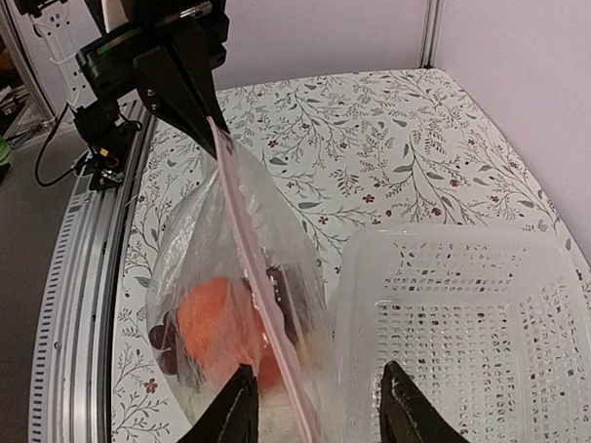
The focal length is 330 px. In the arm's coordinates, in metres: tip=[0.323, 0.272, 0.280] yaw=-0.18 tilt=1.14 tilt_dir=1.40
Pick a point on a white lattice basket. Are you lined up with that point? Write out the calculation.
White lattice basket: pixel (478, 308)
Where the gripper would land, going straight down: (323, 421)
Offset right in the picture ≈ 0.202 m
Offset up in the picture ≈ 0.119 m
Picture right, in the arm's axes = (cos(yaw), sin(yaw)) = (cos(-0.18), sin(-0.18)) = (0.984, -0.179)
Picture up, in the arm's axes = (-sin(yaw), cos(yaw)) = (0.179, 0.984)
Move = offset right × picture right + offset up × picture up = 0.202 × (0.984, -0.179) + 0.119 × (0.179, 0.984) = (0.220, 0.081) m
New position = tip + move = (0.323, 0.272) + (0.220, 0.081) = (0.543, 0.353) m
Length of the move = √(0.220² + 0.081²) = 0.234 m
Lined up (within 0.02 m)? 0.234 ≥ 0.02, so no
